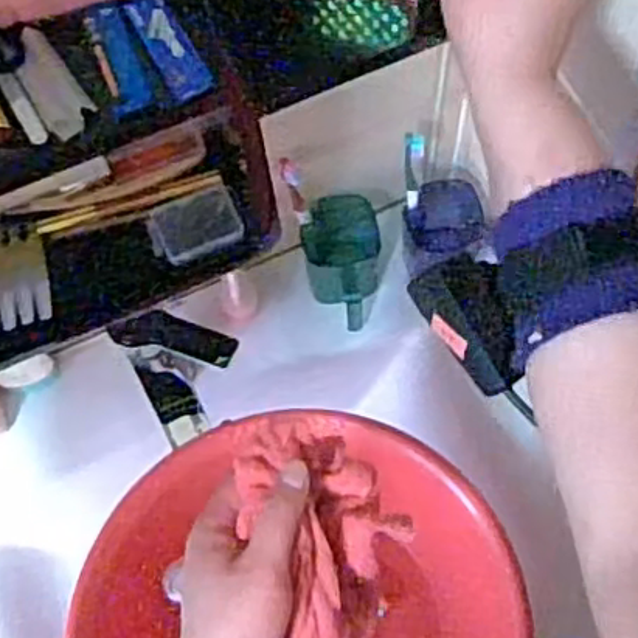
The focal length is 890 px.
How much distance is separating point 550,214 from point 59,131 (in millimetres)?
259

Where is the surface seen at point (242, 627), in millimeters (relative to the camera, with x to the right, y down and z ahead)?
(-36, 149, 433)

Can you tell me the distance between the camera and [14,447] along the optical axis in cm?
90.1

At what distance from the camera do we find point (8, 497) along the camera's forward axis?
0.899 m

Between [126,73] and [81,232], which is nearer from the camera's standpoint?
[126,73]

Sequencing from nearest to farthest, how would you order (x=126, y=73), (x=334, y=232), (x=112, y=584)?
(x=126, y=73) → (x=112, y=584) → (x=334, y=232)

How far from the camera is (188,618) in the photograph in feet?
1.454

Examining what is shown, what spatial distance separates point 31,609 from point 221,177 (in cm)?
50.0

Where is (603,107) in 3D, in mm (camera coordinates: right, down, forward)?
(188, -140, 582)

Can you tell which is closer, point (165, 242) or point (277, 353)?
point (165, 242)

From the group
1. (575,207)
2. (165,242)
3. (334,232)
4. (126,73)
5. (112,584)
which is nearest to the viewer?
(575,207)

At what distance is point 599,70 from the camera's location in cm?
57.6

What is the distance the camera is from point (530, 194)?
1.293 feet

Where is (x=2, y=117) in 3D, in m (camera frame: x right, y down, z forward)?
(-0.163, -0.104, 0.470)

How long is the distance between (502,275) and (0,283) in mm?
391

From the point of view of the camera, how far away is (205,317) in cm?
91.6

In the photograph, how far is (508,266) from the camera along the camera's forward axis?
0.405m

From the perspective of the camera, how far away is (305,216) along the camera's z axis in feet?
2.898

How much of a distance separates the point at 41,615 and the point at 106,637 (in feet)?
0.679

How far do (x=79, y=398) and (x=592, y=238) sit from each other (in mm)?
657

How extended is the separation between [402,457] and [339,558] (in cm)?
28.8

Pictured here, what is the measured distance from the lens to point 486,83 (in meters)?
0.413

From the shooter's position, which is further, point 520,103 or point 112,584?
point 112,584
